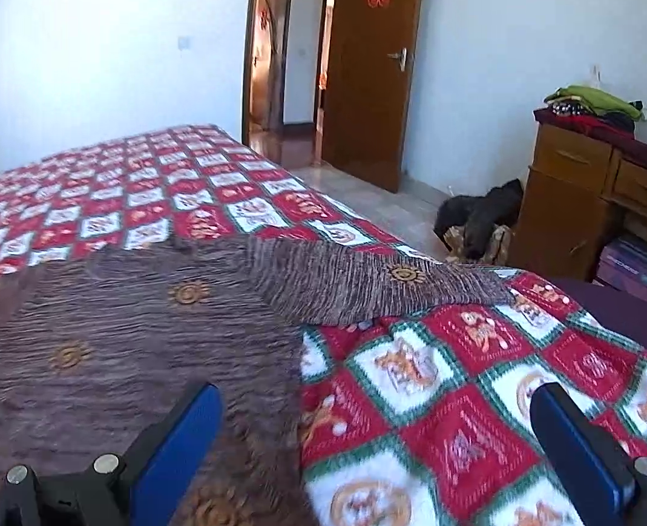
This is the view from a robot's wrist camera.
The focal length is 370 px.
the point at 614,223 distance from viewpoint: 0.990m.
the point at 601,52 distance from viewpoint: 1.046m.
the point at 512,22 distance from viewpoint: 1.415m.
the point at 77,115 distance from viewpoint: 1.845m.
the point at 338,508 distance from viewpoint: 0.197m.
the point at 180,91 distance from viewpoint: 2.159m.
